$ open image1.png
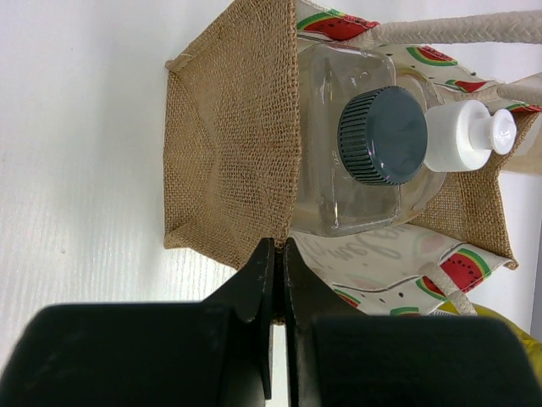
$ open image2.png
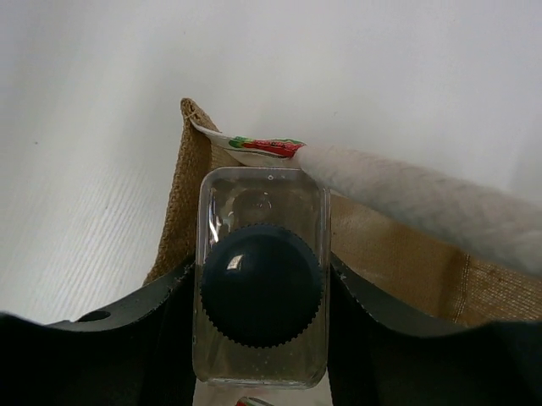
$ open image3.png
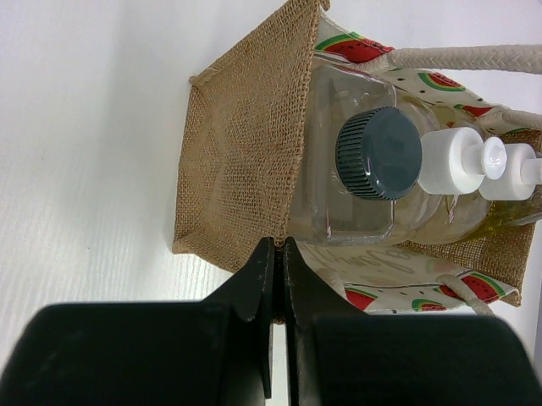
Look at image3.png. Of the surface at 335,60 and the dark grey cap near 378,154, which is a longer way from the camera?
the surface at 335,60
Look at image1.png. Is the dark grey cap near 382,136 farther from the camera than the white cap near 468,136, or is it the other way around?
the white cap
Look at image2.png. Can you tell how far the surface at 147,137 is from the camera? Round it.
29 cm
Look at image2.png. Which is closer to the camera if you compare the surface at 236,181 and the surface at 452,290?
the surface at 236,181
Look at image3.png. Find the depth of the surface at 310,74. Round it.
13 cm
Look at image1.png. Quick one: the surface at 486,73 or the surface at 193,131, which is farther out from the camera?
the surface at 486,73
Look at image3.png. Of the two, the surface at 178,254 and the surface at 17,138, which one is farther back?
the surface at 178,254
